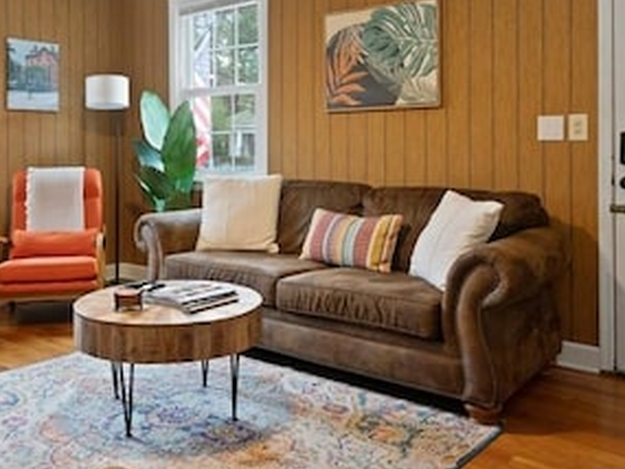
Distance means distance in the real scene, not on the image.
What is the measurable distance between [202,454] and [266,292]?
41.2 inches

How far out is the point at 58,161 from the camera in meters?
5.07

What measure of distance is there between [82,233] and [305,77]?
5.87ft

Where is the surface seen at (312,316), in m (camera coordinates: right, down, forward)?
(-0.01, 0.38, 3.31)

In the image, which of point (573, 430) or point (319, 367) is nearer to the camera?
point (573, 430)

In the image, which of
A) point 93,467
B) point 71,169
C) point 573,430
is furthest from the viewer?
point 71,169

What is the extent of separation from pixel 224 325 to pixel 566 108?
2.06 m

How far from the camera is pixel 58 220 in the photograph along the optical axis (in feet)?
14.8

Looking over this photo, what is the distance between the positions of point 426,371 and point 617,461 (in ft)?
2.42

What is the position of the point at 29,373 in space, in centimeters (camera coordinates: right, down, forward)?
(-139, 67, 333)

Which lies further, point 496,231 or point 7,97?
point 7,97

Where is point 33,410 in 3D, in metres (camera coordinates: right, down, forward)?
(-1.17, 0.73, 2.88)

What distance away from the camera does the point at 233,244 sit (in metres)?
4.08

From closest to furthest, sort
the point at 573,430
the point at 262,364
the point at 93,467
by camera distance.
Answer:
the point at 93,467
the point at 573,430
the point at 262,364

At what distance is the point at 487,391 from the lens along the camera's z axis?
284 cm

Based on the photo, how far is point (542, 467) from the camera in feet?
8.30

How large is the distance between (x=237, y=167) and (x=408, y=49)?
1.62 metres

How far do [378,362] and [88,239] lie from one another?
2191 mm

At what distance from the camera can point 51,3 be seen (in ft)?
15.8

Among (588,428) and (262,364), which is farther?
(262,364)

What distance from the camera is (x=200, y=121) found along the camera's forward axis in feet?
16.6

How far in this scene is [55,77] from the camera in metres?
4.94

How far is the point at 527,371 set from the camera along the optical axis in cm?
309
